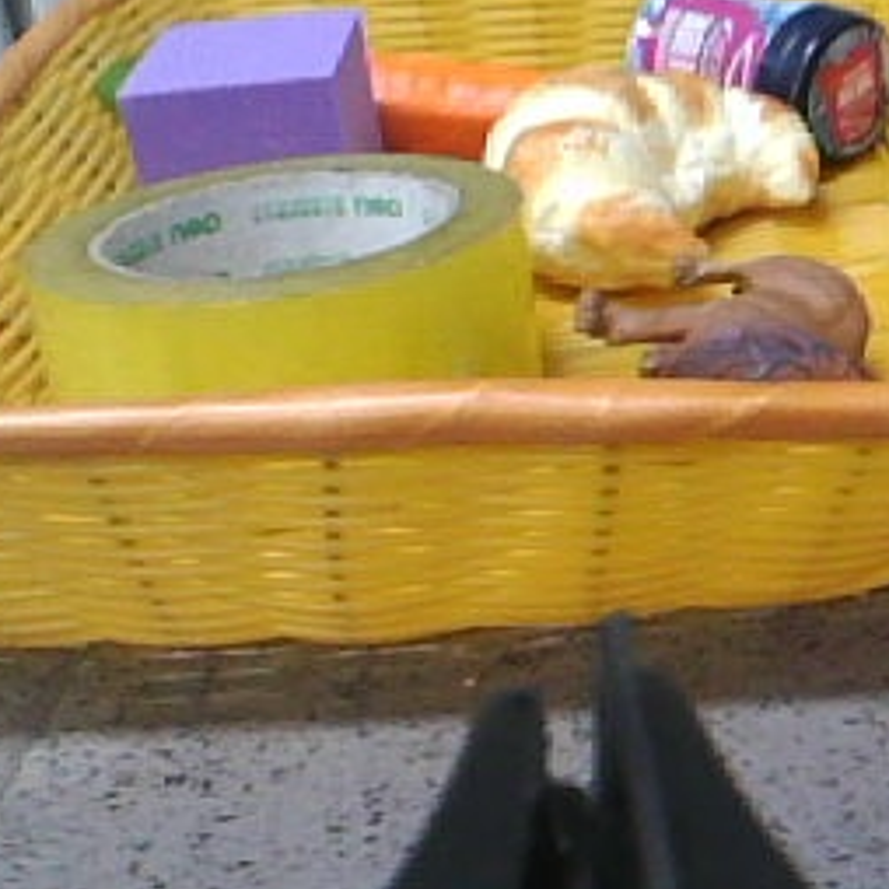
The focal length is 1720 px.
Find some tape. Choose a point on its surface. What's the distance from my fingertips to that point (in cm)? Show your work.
Where the fingertips would meet: pixel (596, 817), depth ≈ 11.7 cm
Tape: pixel (379, 264), depth ≈ 34.8 cm
Forward = object depth − fingertip depth = 34.8 − 11.7 = 23.1 cm
Right of the fingertips ≈ -3.8 cm
Down from the fingertips ≈ -4.8 cm
Distance = √(forward² + right² + down²) = √(23.1² + (-3.8)² + (-4.8)²) = 23.9 cm
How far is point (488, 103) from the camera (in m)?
0.536
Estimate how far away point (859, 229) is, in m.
0.492
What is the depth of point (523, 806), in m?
0.094
